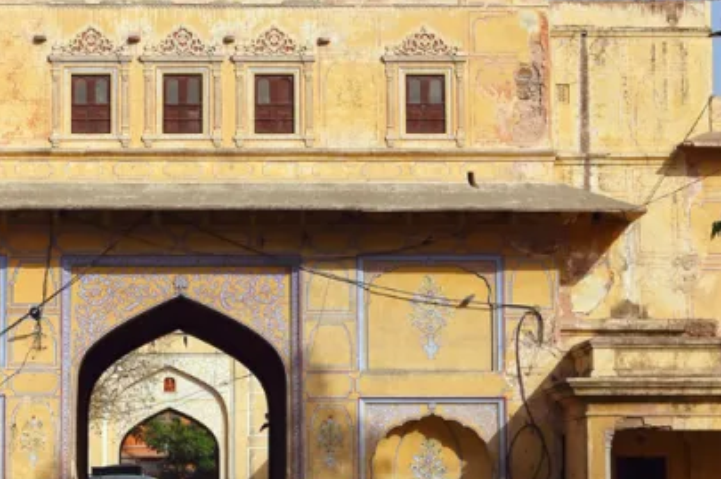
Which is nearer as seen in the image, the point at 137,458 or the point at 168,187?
the point at 168,187

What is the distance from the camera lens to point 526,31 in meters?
33.7

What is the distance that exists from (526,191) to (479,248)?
115 centimetres

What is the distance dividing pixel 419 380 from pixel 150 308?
4256 mm

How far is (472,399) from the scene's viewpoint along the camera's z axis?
33.0m

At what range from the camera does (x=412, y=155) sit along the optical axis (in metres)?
33.2

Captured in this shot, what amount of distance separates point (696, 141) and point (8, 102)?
35.4 feet

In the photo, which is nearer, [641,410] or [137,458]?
[641,410]

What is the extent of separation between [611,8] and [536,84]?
1.83 metres

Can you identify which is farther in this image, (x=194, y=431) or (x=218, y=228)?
(x=194, y=431)

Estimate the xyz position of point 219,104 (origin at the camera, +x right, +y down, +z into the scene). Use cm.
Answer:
(-217, -209, 3306)

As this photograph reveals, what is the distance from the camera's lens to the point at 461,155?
33314mm

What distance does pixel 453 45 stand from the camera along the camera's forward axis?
33430mm

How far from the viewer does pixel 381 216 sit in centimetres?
3288

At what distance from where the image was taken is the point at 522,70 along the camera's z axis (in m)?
33.6

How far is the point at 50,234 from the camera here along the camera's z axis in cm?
3260

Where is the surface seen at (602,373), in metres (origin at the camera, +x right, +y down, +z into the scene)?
(3.54, 1.96, 31.90)

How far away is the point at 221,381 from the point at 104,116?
32.4m

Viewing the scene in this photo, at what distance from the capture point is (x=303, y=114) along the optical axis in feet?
109

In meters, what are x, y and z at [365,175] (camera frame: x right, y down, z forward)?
(0.08, -0.99, 33.14)

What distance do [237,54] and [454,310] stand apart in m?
5.18
